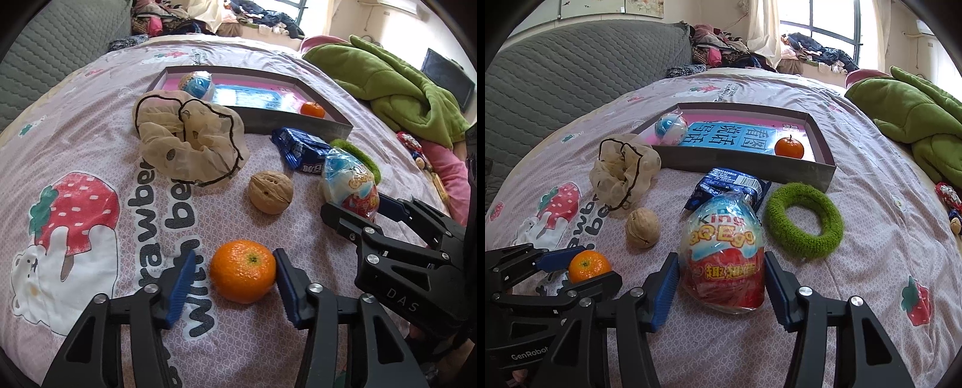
- the orange mandarin near column 243, row 270 camera range: 9.4cm
- shallower of pixel column 277, row 58 and pixel column 244, row 152: Pixel column 244, row 152
- distance from camera to pixel column 80, row 192: 12.0cm
